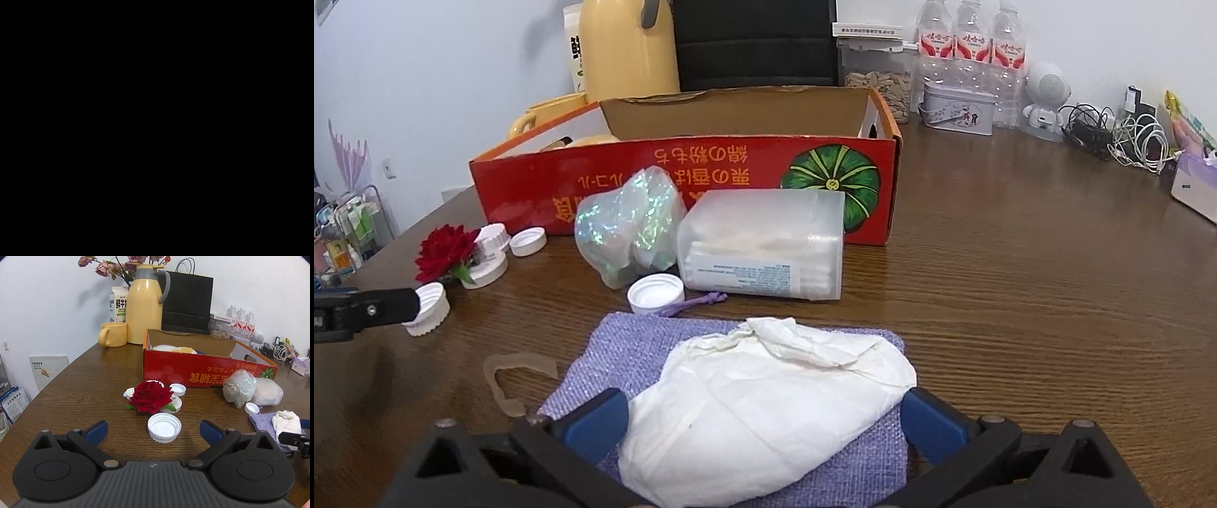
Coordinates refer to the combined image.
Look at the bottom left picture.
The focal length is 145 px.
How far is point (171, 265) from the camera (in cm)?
54.1
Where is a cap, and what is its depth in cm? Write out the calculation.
Position in the image: (164, 427)
Opposite edges: (147, 428), (181, 428)
Apparent span = 181 − 147 = 34 px
Real span ≈ 4.2 cm
Depth = focal length × real span ÷ apparent span = 145 × 4.2 ÷ 34 = 17.9 cm
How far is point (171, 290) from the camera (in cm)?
53.8
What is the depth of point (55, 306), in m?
0.65
